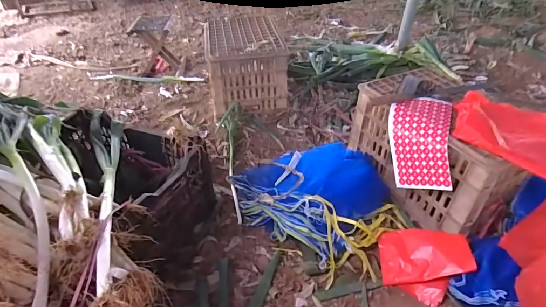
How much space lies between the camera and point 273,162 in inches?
47.74

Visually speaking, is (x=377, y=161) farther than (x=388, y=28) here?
No

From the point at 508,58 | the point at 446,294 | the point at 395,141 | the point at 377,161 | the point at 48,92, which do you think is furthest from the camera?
the point at 508,58

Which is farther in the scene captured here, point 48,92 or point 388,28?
point 388,28

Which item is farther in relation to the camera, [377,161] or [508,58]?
[508,58]

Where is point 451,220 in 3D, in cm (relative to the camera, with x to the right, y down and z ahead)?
(48.2, 18.1, 91.0)

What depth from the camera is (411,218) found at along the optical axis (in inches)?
41.04

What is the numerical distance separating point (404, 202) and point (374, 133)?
237 mm

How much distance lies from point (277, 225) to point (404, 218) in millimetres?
381

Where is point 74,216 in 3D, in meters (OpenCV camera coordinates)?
(-0.372, 0.119, 0.633)

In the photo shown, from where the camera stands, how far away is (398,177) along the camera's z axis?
972 millimetres

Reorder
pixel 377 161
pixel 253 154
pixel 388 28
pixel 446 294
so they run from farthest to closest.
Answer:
pixel 388 28 > pixel 253 154 > pixel 377 161 > pixel 446 294

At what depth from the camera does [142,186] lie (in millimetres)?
1041

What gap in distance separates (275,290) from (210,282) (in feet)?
0.566

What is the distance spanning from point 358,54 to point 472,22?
3.698 feet

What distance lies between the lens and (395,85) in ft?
3.569

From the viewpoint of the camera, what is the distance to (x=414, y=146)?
923 millimetres

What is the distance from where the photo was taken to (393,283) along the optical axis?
871 millimetres

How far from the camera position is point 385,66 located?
1.772 metres

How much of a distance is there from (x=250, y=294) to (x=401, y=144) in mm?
581

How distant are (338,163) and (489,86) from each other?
1169 mm

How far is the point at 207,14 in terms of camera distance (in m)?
2.575

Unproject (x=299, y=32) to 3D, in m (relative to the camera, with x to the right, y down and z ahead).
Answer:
(0.180, -0.831, 2.317)
